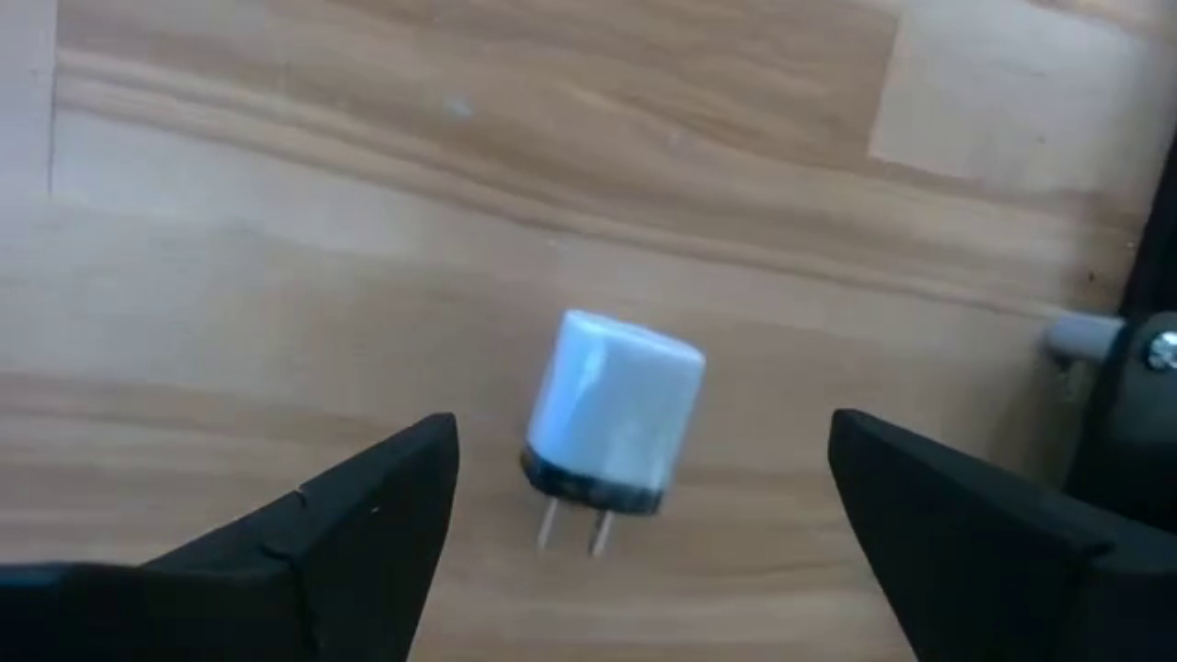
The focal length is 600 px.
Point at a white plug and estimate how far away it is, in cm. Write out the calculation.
Position in the image: (611, 427)
Edge pixels: (531, 418), (676, 464)
Size in pixels = √((676 - 531)² + (464 - 418)²) = 152 px
Real size ≈ 3.2 cm
Depth = focal length × real size / size in pixels = 600 × 3.2 / 152 = 12.6 cm
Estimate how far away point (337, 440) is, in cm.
13.7
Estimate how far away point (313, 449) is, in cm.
13.7
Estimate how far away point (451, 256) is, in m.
0.136
